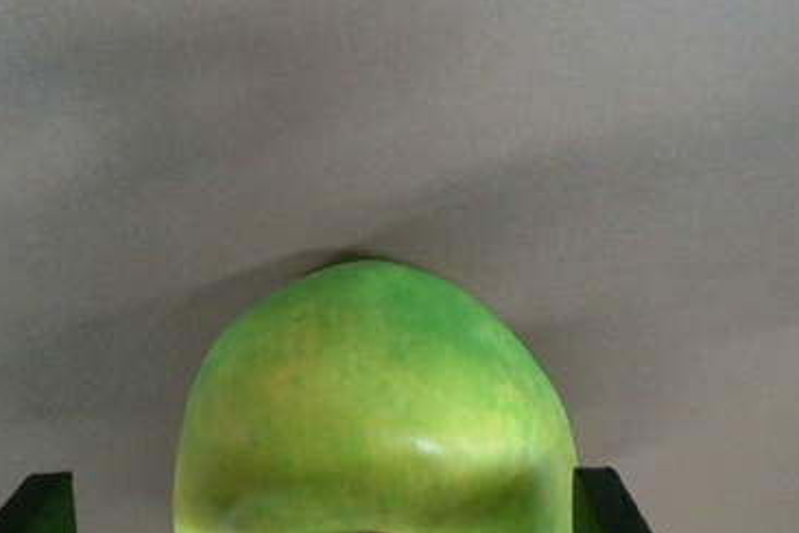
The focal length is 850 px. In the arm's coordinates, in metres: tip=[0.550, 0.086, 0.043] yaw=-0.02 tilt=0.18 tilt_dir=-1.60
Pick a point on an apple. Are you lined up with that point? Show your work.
Apple: at (372, 470)
Going straight down, the gripper lands at: (325, 485)
Gap right in the image ≈ 0.010 m
Gap up in the image ≈ 0.017 m
Image right, in the arm's axes = (cos(yaw), sin(yaw)) = (cos(-0.02), sin(-0.02)) = (1.000, -0.020)
Image up, in the arm's axes = (-sin(yaw), cos(yaw)) = (0.020, 1.000)
Move = gap right × image right + gap up × image up = 0.010 × (1.000, -0.020) + 0.017 × (0.020, 1.000) = (0.010, 0.017) m
New position = tip + move = (0.550, 0.086) + (0.010, 0.017) = (0.560, 0.103) m
Distance to move = √(0.010² + 0.017²) = 0.01972 m
Lined up (within 0.02 m)? 0.01972 < 0.02, so yes
